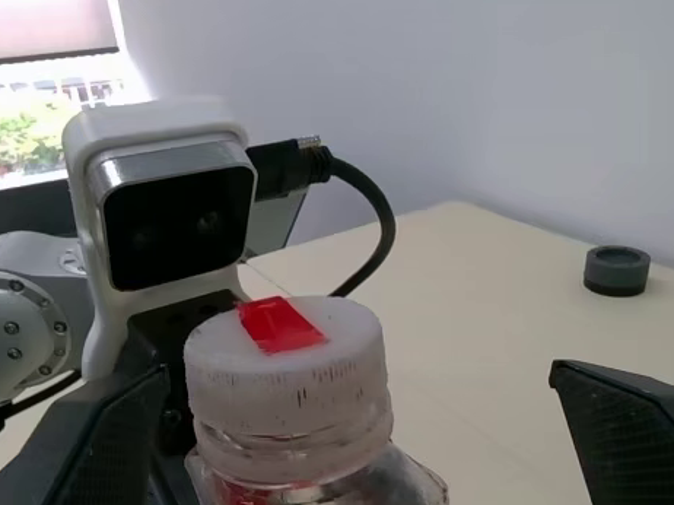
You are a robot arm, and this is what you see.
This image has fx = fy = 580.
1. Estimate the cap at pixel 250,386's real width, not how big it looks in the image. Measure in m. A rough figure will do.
0.04 meters.
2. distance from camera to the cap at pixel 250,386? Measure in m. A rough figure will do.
0.10 meters.
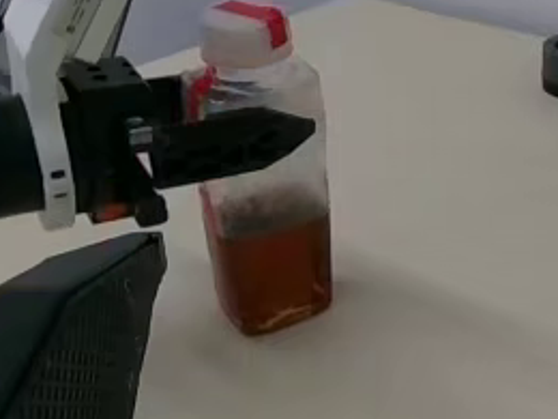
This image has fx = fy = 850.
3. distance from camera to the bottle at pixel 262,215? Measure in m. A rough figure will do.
0.37 meters.
